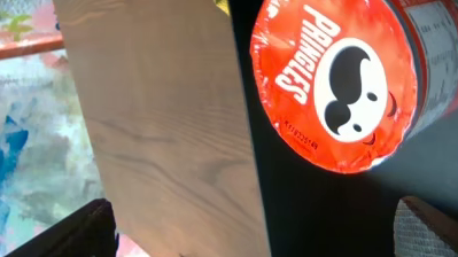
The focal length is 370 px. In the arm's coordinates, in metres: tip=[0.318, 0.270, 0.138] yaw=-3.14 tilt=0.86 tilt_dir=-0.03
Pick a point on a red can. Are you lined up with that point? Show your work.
Red can: at (381, 45)
Going straight down, the gripper lands at: (361, 158)
Error right in the image ≈ -0.001 m
Error up in the image ≈ 0.038 m
Image right, in the arm's axes = (cos(yaw), sin(yaw)) = (cos(-3.14), sin(-3.14)) = (-1.000, -0.002)
Image up, in the arm's axes = (-sin(yaw), cos(yaw)) = (0.002, -1.000)
Move = error right · image right + error up · image up = -0.001 · (-1.000, -0.002) + 0.038 · (0.002, -1.000) = (0.001, -0.038) m
Target = tip + move = (0.318, 0.270) + (0.001, -0.038) = (0.319, 0.232) m
Length of the move = √(0.001² + (-0.038)²) = 0.038 m
Lined up (within 0.02 m)? 0.038 ≥ 0.02, so no
